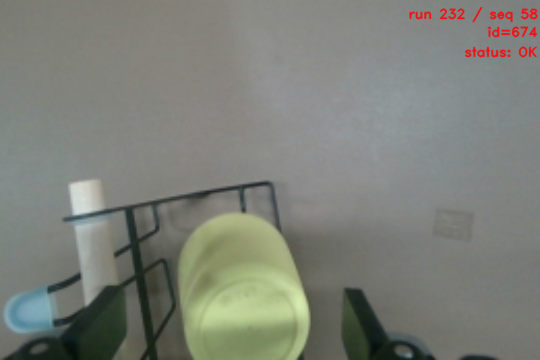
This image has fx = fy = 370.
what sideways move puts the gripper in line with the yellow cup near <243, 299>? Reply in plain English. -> About 0.1 inches right, I think.
